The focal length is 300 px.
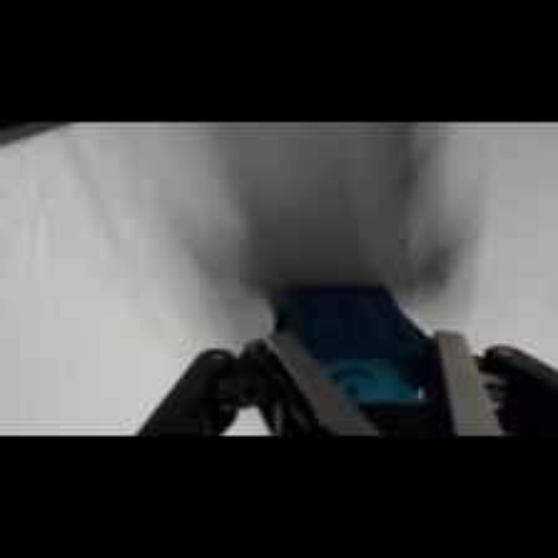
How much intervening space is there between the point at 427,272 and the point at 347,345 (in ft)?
0.223

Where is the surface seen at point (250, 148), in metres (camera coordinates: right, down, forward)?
(-0.013, -0.060, 0.133)

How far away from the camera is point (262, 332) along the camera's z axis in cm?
17.7

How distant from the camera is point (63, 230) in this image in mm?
153

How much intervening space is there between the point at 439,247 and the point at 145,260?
151 mm

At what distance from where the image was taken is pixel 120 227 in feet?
0.497

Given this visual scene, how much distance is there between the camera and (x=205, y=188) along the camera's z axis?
141 mm

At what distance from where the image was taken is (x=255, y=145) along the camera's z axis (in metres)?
0.133

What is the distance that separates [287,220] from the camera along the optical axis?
14.7cm

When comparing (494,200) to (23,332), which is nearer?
(494,200)

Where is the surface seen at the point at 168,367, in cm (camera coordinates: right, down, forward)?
(-7.1, 5.4, 19.2)

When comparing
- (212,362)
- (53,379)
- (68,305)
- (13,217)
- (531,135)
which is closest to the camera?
(212,362)

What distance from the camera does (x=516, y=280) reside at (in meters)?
0.158

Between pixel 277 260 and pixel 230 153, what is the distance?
0.182ft

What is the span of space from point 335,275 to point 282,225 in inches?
1.52

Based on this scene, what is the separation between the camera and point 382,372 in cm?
11.8

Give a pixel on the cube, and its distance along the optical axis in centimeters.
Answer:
[347, 345], 12.2 centimeters

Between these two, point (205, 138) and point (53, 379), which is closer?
point (205, 138)
